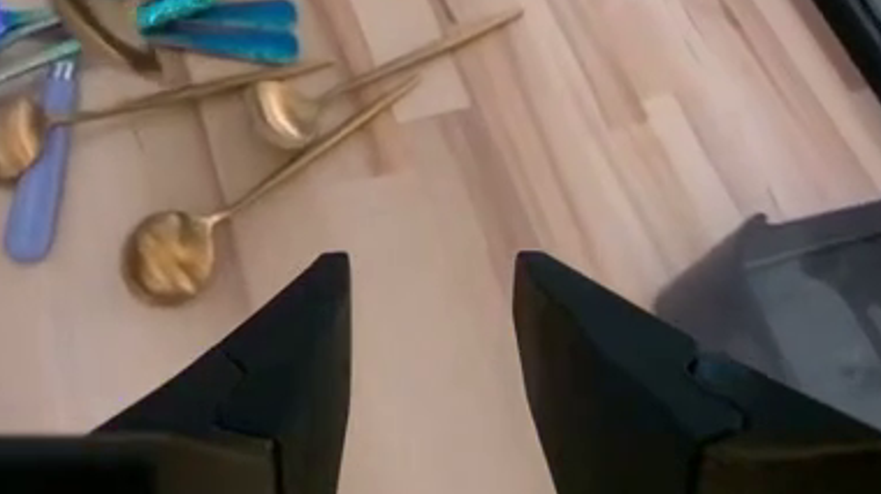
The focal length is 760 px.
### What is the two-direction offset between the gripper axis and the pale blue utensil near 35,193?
You'd move 16 cm left and 8 cm down.

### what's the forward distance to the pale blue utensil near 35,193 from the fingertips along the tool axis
Roughly 20 cm ahead of the tips.

